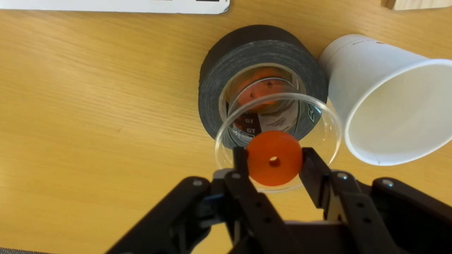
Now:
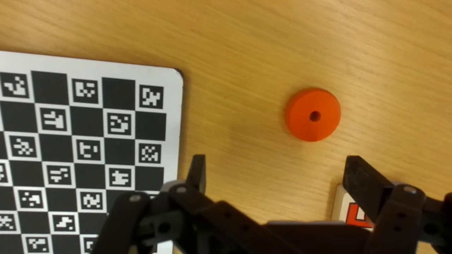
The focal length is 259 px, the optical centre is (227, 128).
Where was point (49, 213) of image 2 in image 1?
out of view
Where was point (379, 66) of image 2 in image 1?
out of view
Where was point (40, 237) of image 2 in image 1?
out of view
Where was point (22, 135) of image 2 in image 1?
out of view
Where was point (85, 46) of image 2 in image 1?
out of view
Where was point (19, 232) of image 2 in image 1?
out of view
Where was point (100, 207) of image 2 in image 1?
out of view
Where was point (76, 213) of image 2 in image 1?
out of view
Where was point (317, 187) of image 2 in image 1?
out of view
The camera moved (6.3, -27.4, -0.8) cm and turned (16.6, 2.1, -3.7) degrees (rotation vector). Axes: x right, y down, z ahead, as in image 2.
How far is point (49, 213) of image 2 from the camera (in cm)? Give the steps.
Match in image 1: out of view, so can't triangulate
Estimated depth ≈ 18.6 cm
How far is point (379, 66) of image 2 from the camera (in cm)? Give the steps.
Match in image 1: out of view, so can't triangulate
Estimated depth ≈ 17.1 cm
